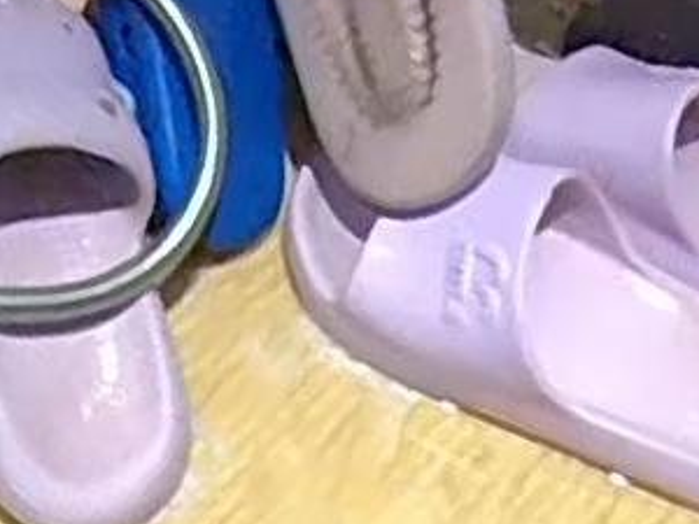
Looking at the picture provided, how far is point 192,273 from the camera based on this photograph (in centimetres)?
64.6

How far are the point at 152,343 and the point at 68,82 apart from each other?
11.1 centimetres

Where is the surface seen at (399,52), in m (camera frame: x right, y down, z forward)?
(0.020, -0.086, 0.596)

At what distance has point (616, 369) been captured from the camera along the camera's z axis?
59.3 centimetres

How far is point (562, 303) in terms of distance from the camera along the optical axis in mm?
600

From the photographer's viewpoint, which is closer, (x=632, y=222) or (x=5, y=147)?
(x=5, y=147)

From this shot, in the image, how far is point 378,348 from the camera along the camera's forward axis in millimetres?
617

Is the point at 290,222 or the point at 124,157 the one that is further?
the point at 290,222

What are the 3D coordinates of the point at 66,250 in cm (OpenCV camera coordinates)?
(-11.6, -0.5, 58.3)

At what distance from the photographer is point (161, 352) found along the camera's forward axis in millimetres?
583

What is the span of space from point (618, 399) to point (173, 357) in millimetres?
178

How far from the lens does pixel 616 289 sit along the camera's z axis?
612 mm

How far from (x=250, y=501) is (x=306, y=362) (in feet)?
0.22

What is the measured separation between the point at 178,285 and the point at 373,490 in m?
0.13

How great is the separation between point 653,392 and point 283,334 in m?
0.15

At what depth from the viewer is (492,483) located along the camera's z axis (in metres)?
0.61

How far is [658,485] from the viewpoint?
59.9 cm

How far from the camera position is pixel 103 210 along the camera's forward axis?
0.59 m

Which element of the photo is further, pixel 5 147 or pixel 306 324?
pixel 306 324

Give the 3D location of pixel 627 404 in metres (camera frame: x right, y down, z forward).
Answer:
(0.109, 0.056, 0.590)

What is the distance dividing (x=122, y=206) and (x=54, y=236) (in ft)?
0.10
